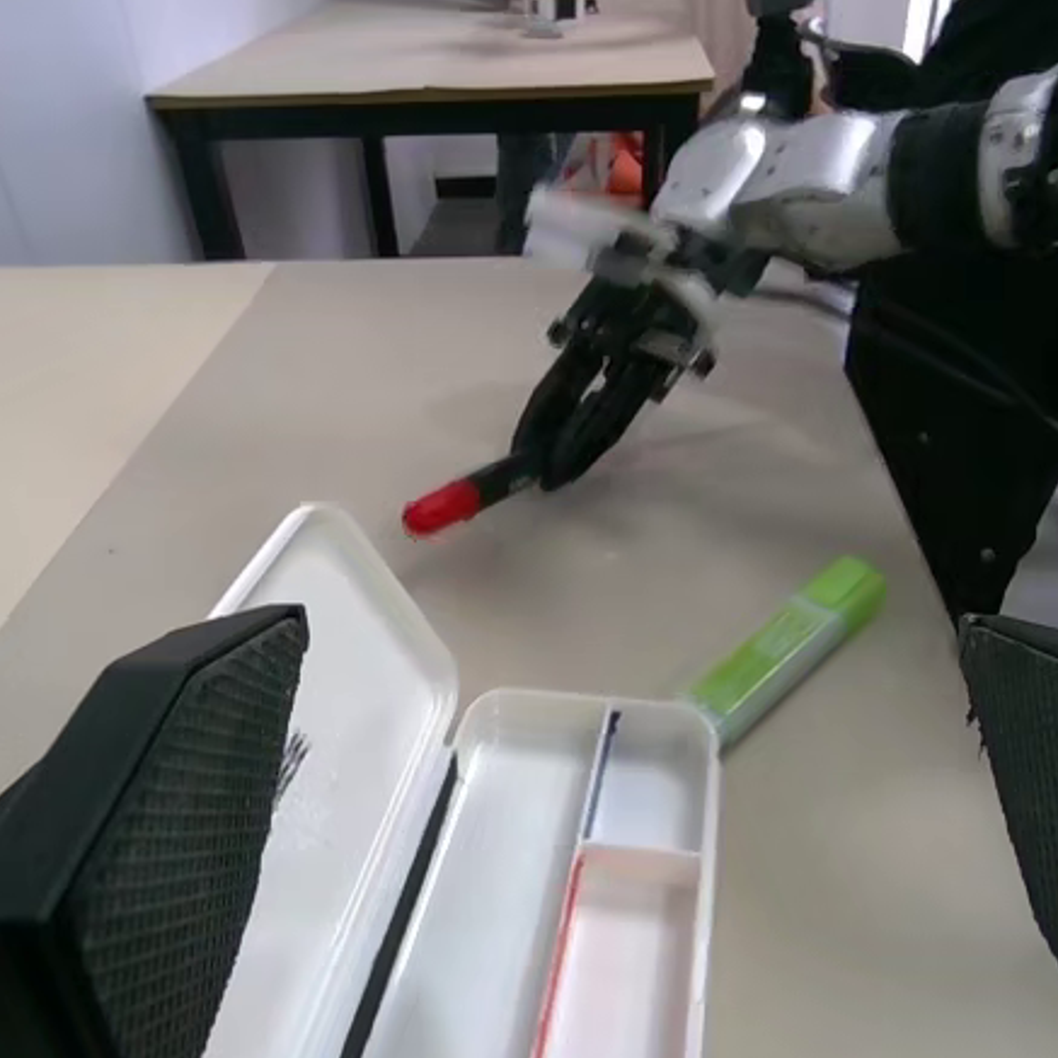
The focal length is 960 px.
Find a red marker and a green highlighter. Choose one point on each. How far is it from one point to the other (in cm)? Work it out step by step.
Red marker: at (461, 499), depth ~ 40.4 cm
Green highlighter: at (821, 616), depth ~ 35.8 cm
Difference in the image plane ~ 14.8 cm
Depth difference = 40.4 - 35.8 = 4.6 cm
Distance = sqrt(difference in the image plane**2 + depth difference**2) = sqrt(14.8**2 + 4.6**2) = 15.5 cm
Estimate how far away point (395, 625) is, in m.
0.32
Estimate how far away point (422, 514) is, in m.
0.40
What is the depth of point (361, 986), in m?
0.25
